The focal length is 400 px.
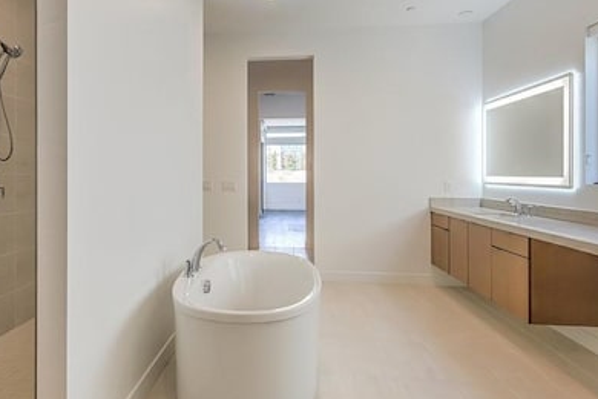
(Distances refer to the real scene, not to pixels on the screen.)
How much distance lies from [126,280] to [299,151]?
9.69 metres

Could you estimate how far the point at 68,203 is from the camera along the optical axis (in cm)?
122

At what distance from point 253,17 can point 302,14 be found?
48 centimetres

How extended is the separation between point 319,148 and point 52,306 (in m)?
3.40

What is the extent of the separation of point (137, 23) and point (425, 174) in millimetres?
3351

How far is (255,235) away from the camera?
180 inches

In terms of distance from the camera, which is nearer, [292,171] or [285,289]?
[285,289]

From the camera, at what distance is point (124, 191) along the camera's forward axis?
1.69 metres

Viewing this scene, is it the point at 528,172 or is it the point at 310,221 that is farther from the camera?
the point at 310,221

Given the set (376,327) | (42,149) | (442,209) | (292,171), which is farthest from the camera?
(292,171)

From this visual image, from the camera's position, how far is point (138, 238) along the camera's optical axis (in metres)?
1.88

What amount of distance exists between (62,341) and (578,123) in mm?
3381

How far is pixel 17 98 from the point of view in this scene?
1.84 meters

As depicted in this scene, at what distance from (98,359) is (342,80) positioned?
3.64 metres

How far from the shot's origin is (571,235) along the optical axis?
96.7 inches

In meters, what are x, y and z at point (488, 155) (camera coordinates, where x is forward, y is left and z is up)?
(4.32, -1.79, 0.45)

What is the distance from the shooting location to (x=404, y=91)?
4.37 m

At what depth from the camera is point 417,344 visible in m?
2.93

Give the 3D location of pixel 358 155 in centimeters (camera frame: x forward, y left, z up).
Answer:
(438, -57, 47)

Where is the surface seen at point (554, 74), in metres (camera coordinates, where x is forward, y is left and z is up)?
(3.31, -1.83, 0.94)

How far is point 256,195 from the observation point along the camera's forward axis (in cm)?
451

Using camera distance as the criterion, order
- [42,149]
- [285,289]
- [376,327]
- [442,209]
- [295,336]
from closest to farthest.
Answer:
1. [42,149]
2. [295,336]
3. [285,289]
4. [376,327]
5. [442,209]
